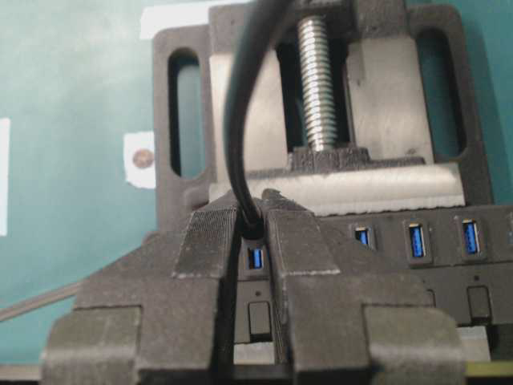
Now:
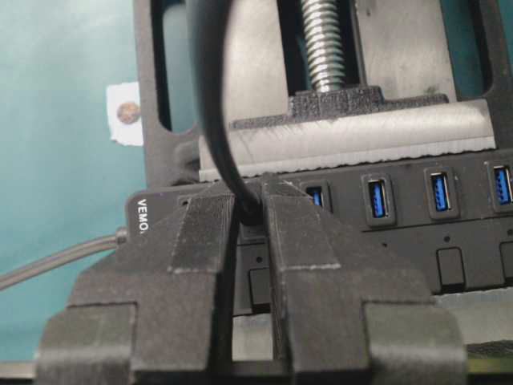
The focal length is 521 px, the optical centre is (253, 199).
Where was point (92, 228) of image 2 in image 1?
[104, 261]
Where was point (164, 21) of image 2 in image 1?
[179, 79]
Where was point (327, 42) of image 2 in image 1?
[322, 107]
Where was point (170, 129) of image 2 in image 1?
[180, 175]
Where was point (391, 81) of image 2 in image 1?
[377, 143]
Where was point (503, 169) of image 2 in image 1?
[471, 223]
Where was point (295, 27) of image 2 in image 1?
[295, 93]
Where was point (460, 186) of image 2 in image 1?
[434, 237]
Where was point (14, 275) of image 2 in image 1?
[35, 301]
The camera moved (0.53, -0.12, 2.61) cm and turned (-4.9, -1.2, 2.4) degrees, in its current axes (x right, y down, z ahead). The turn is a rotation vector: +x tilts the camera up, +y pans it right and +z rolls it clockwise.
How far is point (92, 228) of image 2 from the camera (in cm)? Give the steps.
Match in image 1: (104, 261)
Lens distortion: small
Corrected for the turn = (104, 261) rotated by (4.9, 1.2, -2.4) degrees = (118, 222)
Parallax in x = 118 - 92 = 26 px
Pixels from centre = 118 - 253 = -135 px
Depth = (focal length * move right - pixels from centre * move ahead) / parallax = (521 * 0.53 - (-135) * 2.61) / 26 = (276.13 - (-352.35)) / 26 = 628.48 / 26 = 24.2 cm
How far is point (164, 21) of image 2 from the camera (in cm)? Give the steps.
Match in image 1: (179, 79)
Lens distortion: small
Corrected for the turn = (179, 79) rotated by (4.9, 1.2, -2.4) degrees = (182, 35)
Parallax in x = 182 - 164 = 18 px
Pixels from centre = 182 - 253 = -71 px
Depth = (focal length * move right - pixels from centre * move ahead) / parallax = (521 * 0.53 - (-71) * 2.61) / 18 = (276.13 - (-185.31)) / 18 = 461.44 / 18 = 25.6 cm
